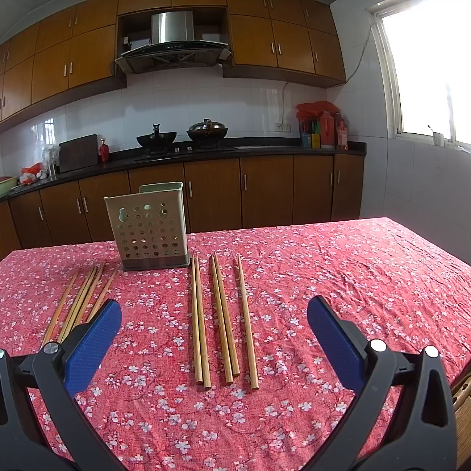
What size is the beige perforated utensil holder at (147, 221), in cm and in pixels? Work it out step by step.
Physical size ≈ 15.5 cm
Opposite edges: (143, 185), (150, 269)
Size in the image = √((150 − 143)² + (269 − 185)²) = 84 px
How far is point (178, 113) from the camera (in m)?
1.757
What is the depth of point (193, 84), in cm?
167.0
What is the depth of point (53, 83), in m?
1.131
